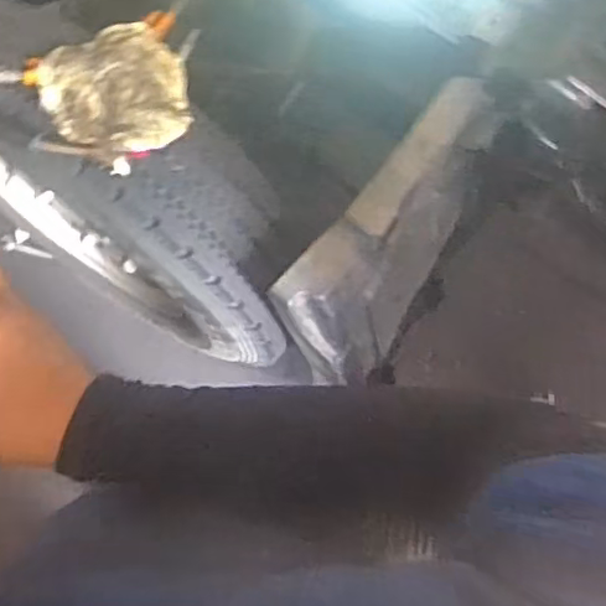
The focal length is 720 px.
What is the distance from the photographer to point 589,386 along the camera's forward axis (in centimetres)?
168.1

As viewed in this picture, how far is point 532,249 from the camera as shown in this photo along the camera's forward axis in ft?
5.315

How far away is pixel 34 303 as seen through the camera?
4.757 feet

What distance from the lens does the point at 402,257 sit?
95.0 cm

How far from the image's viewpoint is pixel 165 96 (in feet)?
2.623

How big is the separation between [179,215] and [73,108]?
17.5cm

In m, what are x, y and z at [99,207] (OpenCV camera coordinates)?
(-0.243, -0.115, 0.827)

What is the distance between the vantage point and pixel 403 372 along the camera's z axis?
65.34 inches

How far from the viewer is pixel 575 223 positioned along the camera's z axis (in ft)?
5.353

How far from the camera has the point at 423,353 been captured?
164.8 centimetres

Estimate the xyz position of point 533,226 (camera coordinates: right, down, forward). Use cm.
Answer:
(46.8, -17.8, 161.5)

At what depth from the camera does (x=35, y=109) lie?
0.773 m

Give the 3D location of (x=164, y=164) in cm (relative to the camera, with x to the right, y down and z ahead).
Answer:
(-16.5, -16.6, 82.4)
